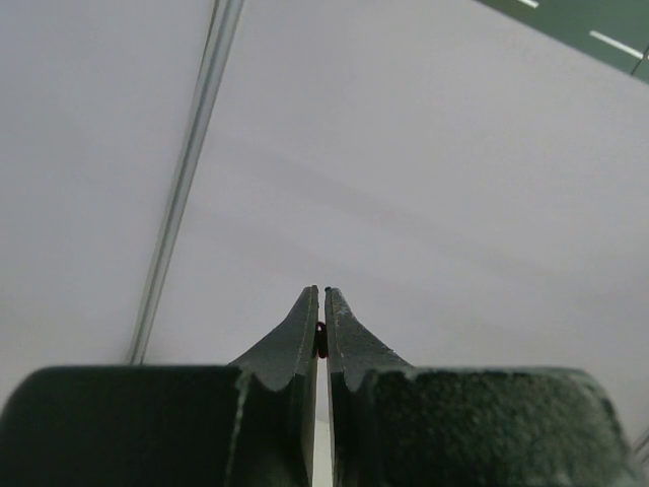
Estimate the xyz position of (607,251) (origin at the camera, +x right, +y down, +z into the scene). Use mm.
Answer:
(549, 2, 769)

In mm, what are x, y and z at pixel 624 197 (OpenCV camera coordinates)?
(549, -97, 727)

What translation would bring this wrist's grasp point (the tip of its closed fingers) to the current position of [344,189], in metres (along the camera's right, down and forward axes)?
(0.034, -0.130, 0.594)

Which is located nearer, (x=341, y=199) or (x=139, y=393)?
(x=139, y=393)

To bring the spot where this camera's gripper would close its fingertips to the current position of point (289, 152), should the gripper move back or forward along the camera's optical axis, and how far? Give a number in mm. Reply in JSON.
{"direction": "forward", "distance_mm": 572}

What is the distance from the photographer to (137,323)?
84.0 centimetres

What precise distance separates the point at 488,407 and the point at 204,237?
808 mm

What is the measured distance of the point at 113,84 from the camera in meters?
0.649

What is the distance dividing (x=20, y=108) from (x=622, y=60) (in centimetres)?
270.8

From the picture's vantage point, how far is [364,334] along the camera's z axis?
0.097 meters

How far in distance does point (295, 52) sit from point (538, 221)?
53.9 centimetres

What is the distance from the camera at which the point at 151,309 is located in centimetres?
83.4

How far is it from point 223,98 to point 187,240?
28.7 cm

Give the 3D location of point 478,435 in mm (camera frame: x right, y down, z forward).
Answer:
(11, 14, 30)

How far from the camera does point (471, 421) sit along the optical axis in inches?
1.21

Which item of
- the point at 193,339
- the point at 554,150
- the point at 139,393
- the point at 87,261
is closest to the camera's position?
the point at 139,393

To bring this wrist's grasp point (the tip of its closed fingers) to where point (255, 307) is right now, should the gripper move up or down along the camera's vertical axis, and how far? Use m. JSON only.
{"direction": "down", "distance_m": 0.107}

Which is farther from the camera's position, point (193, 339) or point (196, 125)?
point (193, 339)

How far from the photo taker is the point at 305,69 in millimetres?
664

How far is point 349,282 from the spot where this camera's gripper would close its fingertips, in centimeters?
67.6

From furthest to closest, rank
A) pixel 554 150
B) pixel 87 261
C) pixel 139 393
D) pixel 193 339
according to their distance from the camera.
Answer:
pixel 193 339
pixel 87 261
pixel 554 150
pixel 139 393

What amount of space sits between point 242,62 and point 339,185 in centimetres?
26.5

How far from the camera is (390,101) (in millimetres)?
678

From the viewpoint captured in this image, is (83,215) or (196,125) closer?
(196,125)

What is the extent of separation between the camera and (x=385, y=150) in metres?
0.711

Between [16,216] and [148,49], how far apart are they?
1.347 ft

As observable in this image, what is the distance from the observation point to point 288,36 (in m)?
0.643
